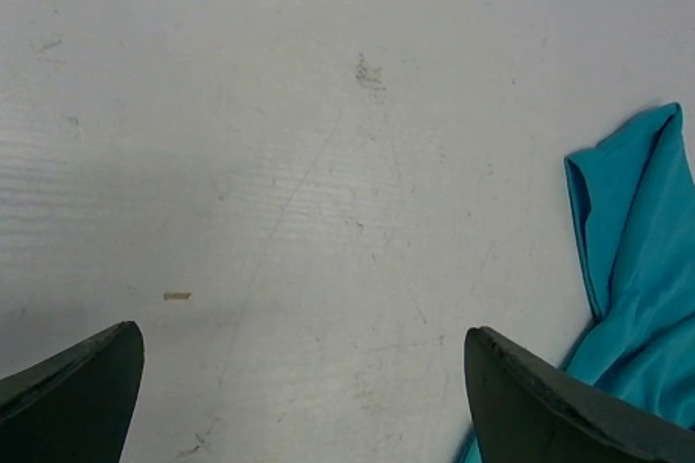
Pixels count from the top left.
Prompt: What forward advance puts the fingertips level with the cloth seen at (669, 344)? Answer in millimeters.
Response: About 152 millimeters.

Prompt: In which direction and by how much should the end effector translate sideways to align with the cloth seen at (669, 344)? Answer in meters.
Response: 0.250 meters to the right.

